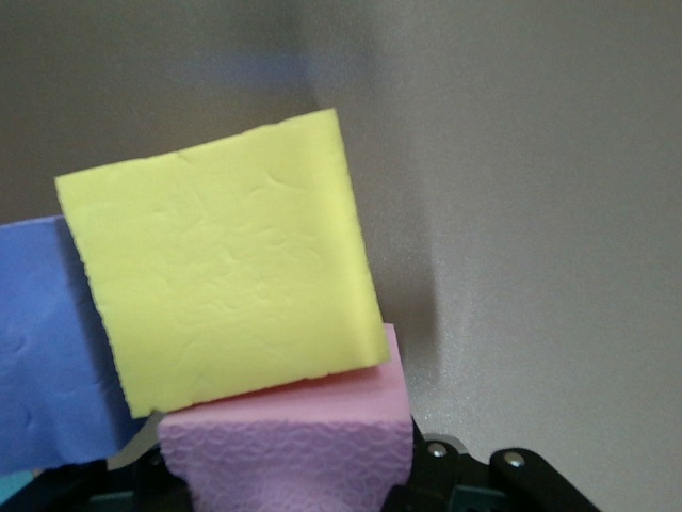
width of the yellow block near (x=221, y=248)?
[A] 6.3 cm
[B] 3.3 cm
[A]
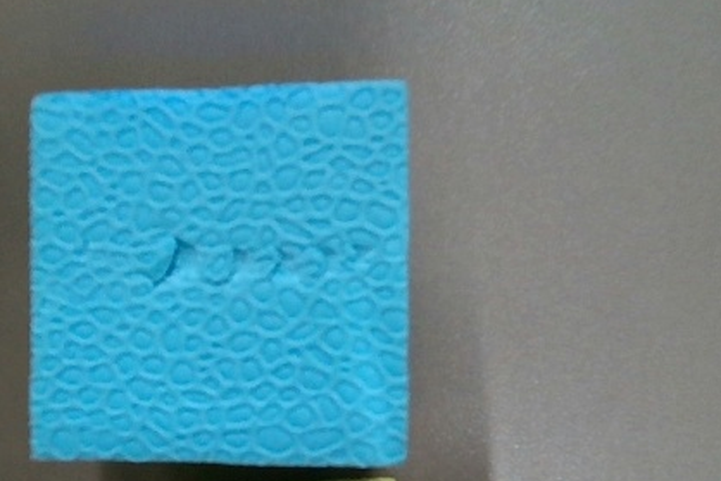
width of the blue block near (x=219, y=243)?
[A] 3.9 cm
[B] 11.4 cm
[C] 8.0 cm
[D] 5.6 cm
[D]
